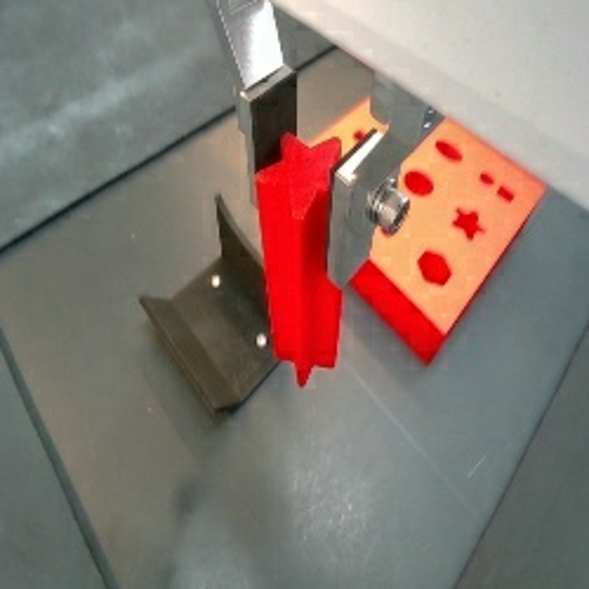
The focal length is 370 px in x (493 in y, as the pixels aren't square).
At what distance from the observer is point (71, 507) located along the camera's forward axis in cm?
30.4

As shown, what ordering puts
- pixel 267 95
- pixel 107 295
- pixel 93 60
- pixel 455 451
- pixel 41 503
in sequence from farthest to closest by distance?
pixel 93 60 → pixel 107 295 → pixel 455 451 → pixel 41 503 → pixel 267 95

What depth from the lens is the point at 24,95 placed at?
0.426 meters

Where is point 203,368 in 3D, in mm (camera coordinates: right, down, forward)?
(-85, 52, 344)

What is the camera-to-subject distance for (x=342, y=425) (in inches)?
13.80

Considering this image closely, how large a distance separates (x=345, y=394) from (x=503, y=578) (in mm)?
164

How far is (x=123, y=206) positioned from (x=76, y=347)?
15.3 centimetres

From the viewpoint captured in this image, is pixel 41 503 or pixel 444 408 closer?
pixel 41 503

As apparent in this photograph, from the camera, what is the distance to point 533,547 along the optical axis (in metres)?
0.294

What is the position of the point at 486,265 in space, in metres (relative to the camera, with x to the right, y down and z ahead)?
(0.200, -0.023, 0.383)

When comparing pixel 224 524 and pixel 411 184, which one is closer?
pixel 224 524

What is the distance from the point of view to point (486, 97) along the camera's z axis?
0.216 ft

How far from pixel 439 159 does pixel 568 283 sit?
19.2 cm

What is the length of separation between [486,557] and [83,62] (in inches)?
23.04

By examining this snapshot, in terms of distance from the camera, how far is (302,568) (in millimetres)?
296

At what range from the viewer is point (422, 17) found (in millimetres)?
69

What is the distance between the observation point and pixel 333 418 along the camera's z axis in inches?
13.90

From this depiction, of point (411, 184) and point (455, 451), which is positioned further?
point (411, 184)

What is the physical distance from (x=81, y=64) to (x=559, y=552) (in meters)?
0.627

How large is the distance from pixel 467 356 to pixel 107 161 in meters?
0.466

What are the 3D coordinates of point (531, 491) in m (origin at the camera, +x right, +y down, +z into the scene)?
(0.205, 0.128, 0.317)

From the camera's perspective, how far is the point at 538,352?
0.398 m

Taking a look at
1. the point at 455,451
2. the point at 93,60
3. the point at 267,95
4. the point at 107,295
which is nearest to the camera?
the point at 267,95
